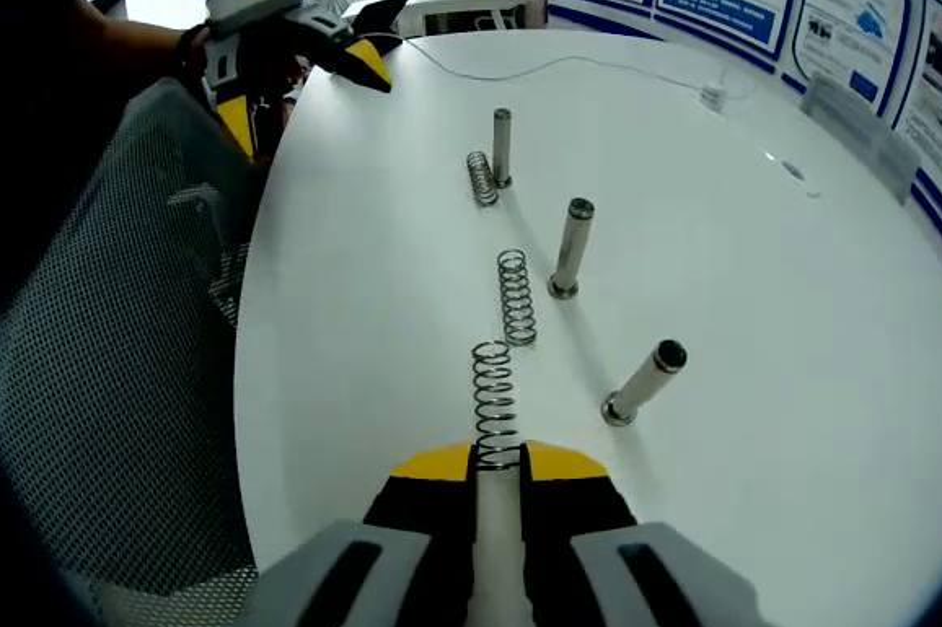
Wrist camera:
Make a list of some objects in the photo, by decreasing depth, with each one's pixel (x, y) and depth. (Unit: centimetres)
- small white device: [711, 95]; 38.3 cm
- metal rod: [502, 118]; 20.2 cm
- metal rod: [563, 284]; 17.8 cm
- metal rod: [669, 359]; 9.9 cm

